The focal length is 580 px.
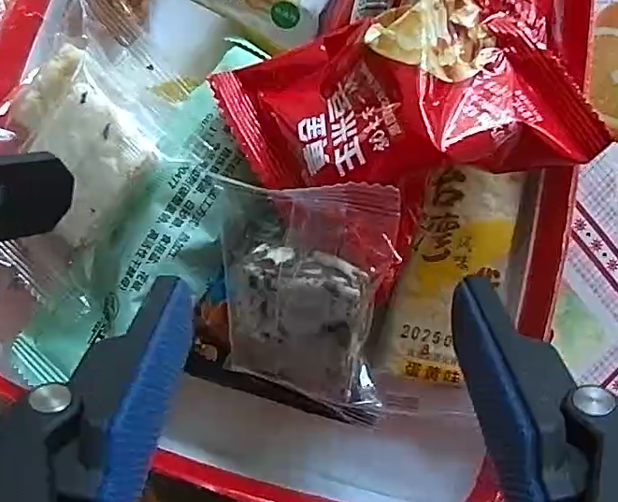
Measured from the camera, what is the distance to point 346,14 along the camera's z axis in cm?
16.3

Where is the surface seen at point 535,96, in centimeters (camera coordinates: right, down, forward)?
(5.7, -3.7, 13.2)

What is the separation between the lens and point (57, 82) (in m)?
0.153

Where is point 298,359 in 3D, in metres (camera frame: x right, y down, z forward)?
(-0.003, 0.027, 0.142)

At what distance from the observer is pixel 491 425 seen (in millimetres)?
90

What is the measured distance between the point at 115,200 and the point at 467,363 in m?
0.098

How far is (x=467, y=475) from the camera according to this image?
0.161 metres

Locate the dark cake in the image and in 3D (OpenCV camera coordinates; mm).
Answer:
(297, 308), at (-3, 14, 136)

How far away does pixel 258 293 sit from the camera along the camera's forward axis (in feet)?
0.460

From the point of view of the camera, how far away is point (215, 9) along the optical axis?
0.183m

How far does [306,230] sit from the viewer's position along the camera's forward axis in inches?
5.39

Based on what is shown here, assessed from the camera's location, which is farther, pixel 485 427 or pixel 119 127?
pixel 119 127

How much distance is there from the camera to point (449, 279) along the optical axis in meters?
0.160

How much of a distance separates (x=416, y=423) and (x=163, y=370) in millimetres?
93

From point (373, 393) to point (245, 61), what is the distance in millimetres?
110

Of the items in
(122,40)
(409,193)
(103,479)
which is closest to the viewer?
(103,479)

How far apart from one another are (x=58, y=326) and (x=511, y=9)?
163 mm

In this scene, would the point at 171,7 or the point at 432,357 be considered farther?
the point at 171,7
